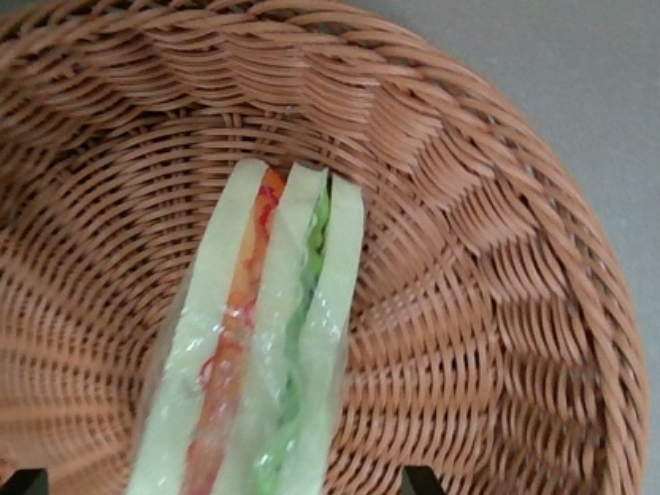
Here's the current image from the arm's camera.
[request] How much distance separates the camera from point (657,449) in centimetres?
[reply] 25.6 cm.
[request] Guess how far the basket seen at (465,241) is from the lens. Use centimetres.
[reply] 22.3 cm.
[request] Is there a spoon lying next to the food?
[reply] No, there is no spoon in view.
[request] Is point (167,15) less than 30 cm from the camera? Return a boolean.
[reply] True
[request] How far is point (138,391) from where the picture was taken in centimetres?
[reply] 25.1 cm.
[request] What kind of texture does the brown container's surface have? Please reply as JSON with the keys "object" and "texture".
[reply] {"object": "brown basket", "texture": "woven"}
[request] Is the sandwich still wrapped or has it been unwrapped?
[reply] The sandwich is still wrapped in clear plastic.
